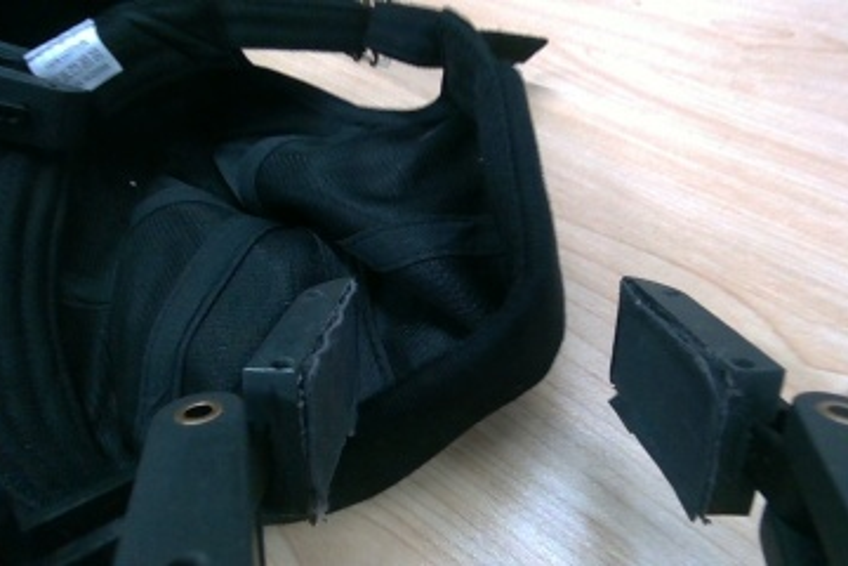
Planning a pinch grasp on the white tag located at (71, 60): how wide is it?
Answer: Roughly 22mm.
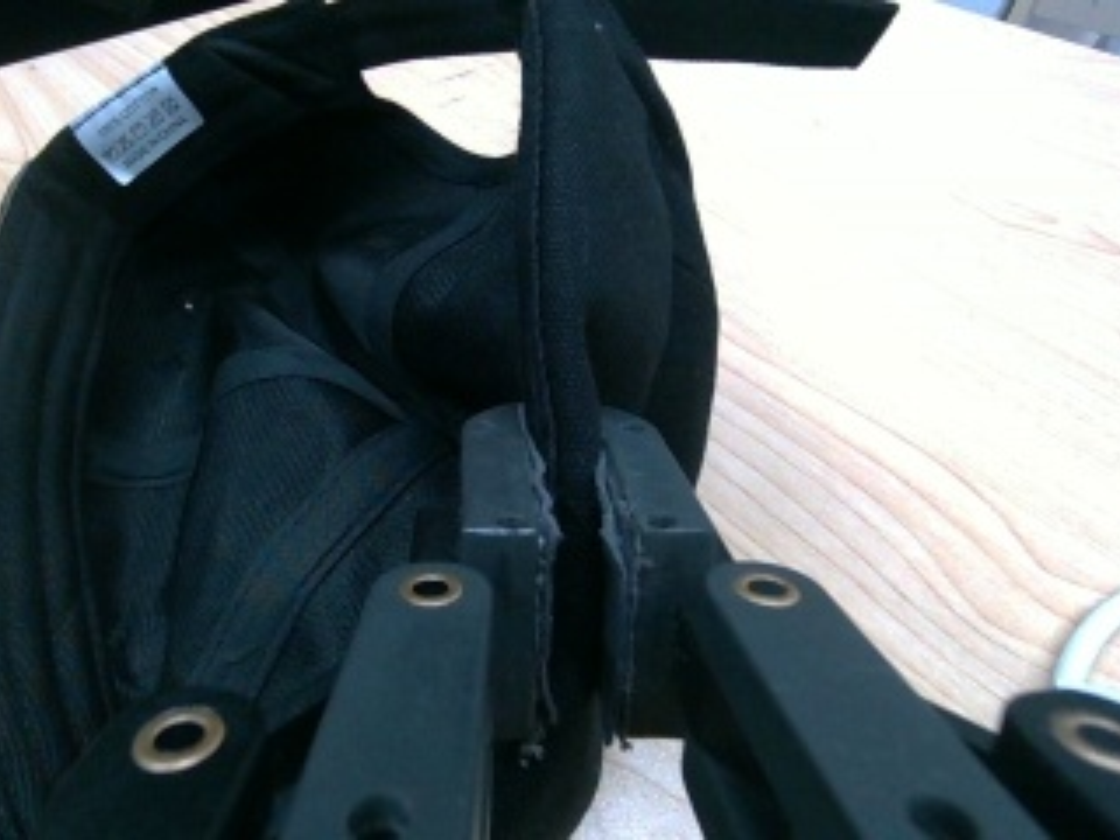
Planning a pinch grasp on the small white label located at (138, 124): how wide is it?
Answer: Roughly 18mm.
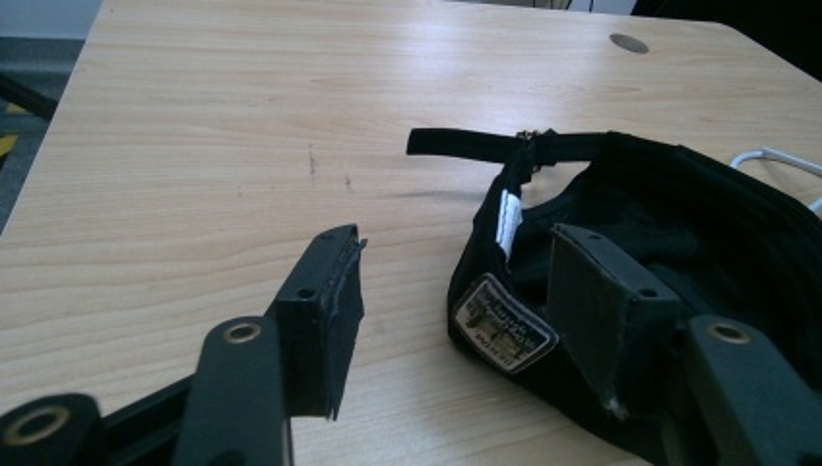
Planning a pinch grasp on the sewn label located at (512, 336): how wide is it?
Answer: Roughly 32mm.
